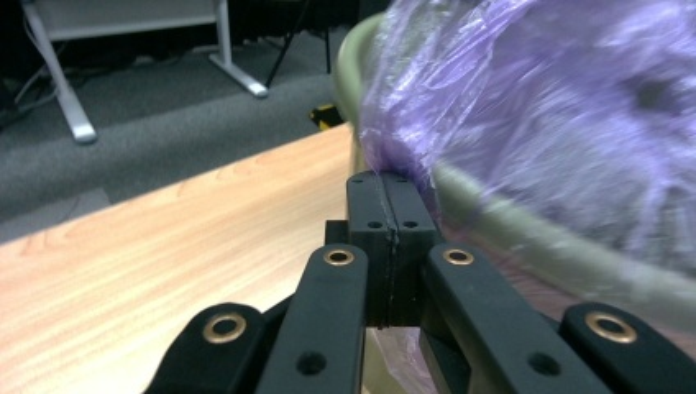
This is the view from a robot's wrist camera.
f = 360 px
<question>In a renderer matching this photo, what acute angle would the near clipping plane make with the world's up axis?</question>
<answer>About 42°.</answer>
